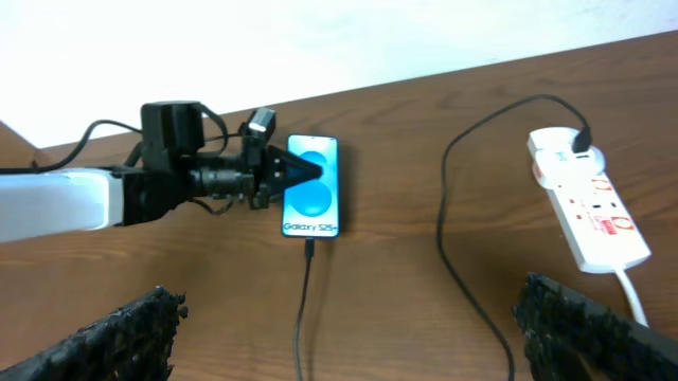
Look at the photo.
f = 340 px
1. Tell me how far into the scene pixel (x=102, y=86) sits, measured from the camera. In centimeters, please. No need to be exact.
Somewhere near 73 centimeters.
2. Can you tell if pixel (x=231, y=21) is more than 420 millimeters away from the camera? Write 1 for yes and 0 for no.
1
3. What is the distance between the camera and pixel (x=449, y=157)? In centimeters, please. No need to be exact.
I'd estimate 53 centimeters.
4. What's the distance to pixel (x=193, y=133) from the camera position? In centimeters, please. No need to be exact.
It's roughly 43 centimeters from the lens.
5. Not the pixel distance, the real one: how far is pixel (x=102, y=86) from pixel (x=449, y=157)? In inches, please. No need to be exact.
About 29 inches apart.
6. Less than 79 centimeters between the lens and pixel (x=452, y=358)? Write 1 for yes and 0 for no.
1
